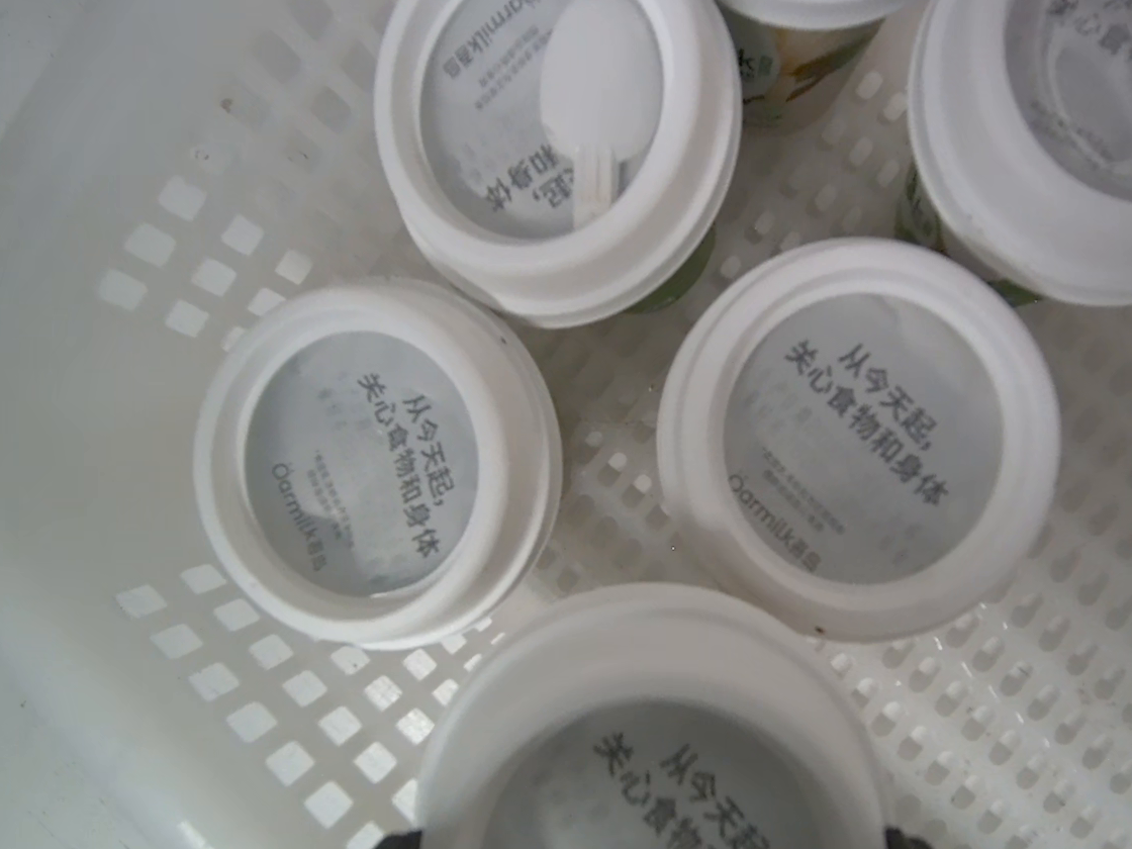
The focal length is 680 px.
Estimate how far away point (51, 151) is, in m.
0.119
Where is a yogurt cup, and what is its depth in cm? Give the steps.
Position in the image: (381, 429)
Opposite edges: (197, 494), (557, 438)
Apparent span = √((557 − 197)² + (494 − 438)²) = 364 px
True span ≈ 7.0 cm
Distance from the camera = focal length × true span ÷ apparent span = 680 × 7.0 ÷ 364 = 13.1 cm
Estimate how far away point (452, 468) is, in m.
0.134
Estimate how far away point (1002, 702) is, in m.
0.194
